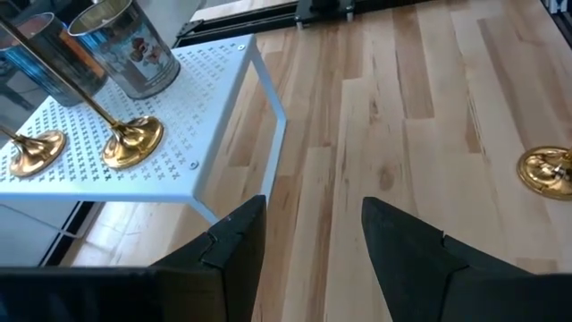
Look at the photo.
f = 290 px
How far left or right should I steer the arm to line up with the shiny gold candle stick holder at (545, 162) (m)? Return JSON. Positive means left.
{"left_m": -0.270}

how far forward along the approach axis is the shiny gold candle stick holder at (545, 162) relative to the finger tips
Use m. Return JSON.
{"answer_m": 0.198}

